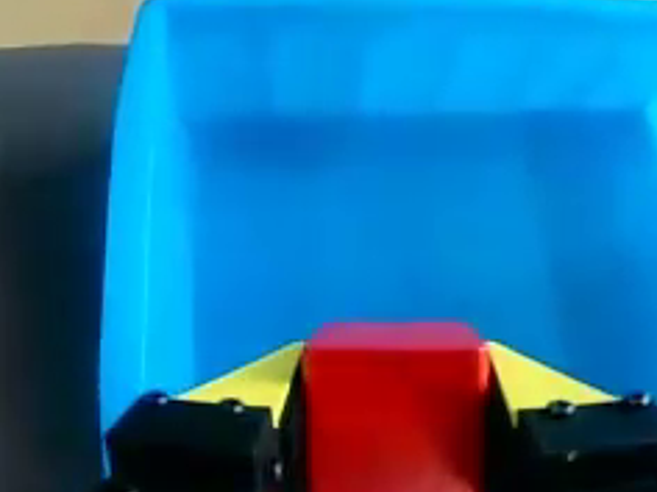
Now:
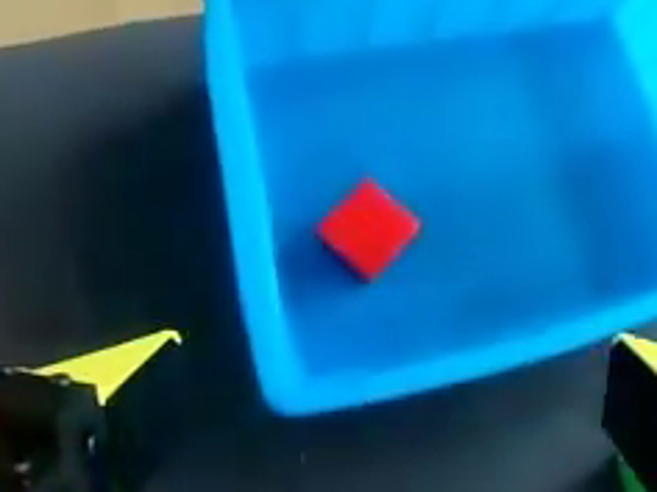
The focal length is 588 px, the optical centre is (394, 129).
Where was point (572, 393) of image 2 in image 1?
out of view
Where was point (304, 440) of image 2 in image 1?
out of view
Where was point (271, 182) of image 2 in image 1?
[199, 257]
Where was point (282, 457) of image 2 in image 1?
out of view
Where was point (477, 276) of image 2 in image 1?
hidden
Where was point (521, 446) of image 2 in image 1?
out of view
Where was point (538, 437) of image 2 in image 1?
out of view
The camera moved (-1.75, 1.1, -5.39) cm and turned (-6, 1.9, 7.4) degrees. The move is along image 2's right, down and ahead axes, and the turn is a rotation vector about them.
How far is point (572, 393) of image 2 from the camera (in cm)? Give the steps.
Same point in image 1: out of view, so can't triangulate
Depth ≈ 23.8 cm
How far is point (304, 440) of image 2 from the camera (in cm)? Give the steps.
Same point in image 1: out of view, so can't triangulate
Depth ≈ 22.1 cm
